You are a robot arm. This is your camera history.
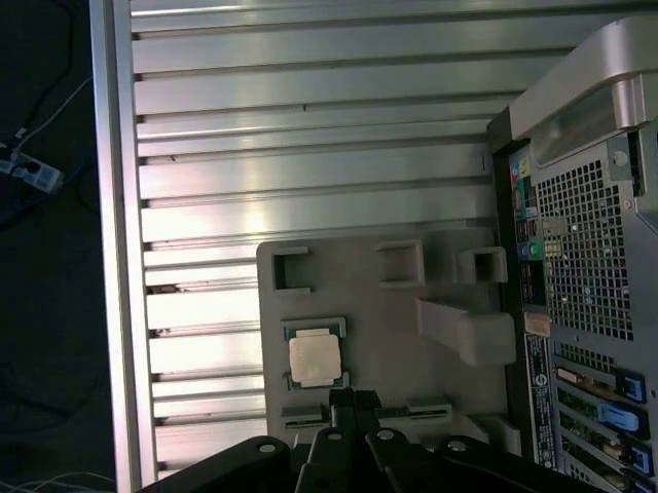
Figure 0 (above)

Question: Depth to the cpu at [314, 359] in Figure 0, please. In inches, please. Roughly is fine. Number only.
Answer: 14

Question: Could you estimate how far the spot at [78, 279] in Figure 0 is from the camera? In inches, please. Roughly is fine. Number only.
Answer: 46

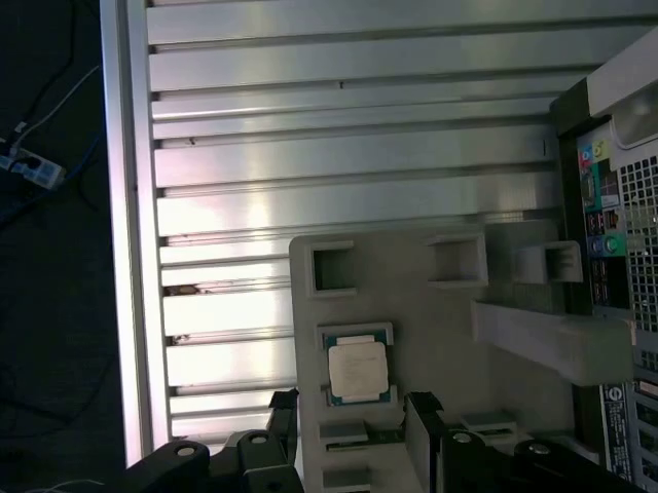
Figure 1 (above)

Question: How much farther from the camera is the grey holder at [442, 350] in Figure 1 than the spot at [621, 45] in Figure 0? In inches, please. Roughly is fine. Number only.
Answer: 4

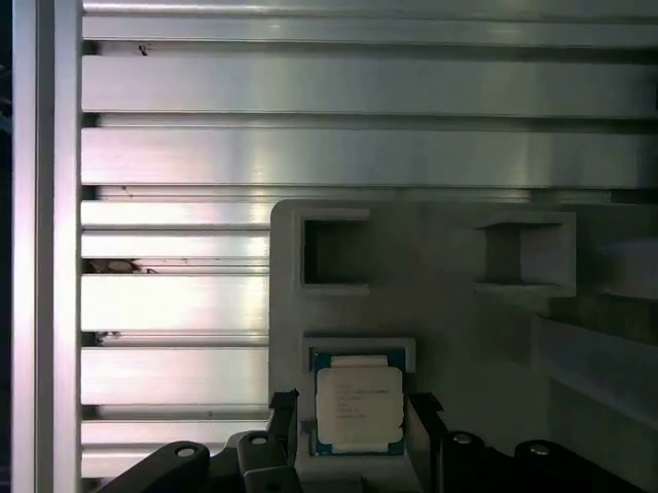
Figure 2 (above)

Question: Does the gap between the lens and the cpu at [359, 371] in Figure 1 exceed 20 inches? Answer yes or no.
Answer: No

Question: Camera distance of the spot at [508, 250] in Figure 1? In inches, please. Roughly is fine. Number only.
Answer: 13

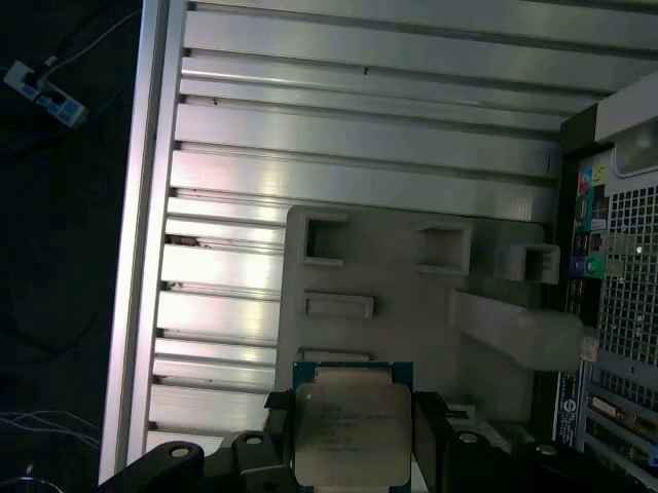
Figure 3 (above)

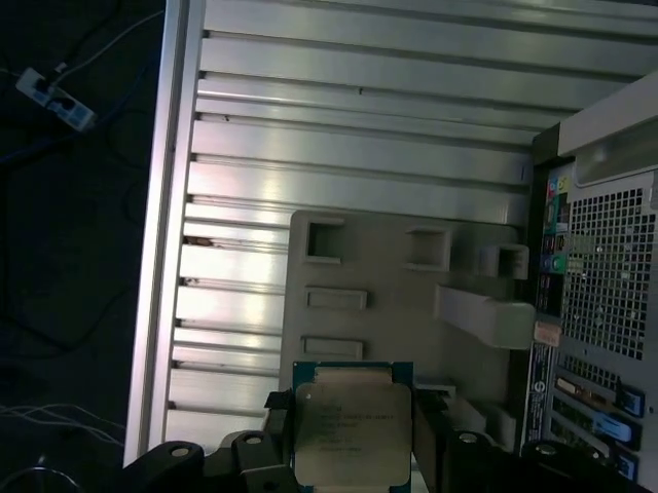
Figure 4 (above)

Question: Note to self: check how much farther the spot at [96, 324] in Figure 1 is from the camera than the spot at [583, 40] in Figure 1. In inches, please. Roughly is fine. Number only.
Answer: 31

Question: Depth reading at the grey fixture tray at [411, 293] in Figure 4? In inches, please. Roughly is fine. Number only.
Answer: 15

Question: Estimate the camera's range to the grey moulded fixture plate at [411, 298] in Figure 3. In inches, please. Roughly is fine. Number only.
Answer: 13

